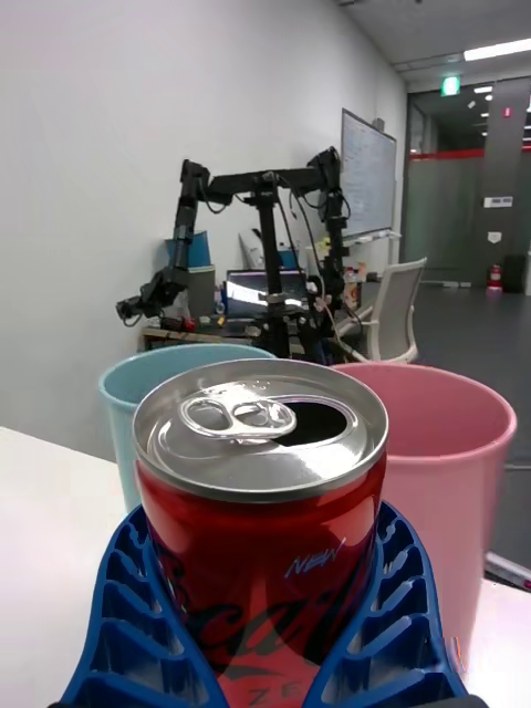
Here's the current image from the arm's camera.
So which is further, the pink bin at pixel (444, 488) or the light blue bin at pixel (138, 382)?
A. the pink bin B. the light blue bin

B

What's the range from the camera to the spot at pixel (476, 198)?
A. 5.97m B. 12.28m C. 25.29m

A

Checking: how far is the pink bin at pixel (444, 488) from the light blue bin at pixel (138, 382)?
A. 0.30m B. 0.71m C. 0.46m D. 0.20m

A

Answer this for the image: the spot at pixel (191, 126) closer to the camera than the spot at pixel (413, 218)?
A. No B. Yes

B

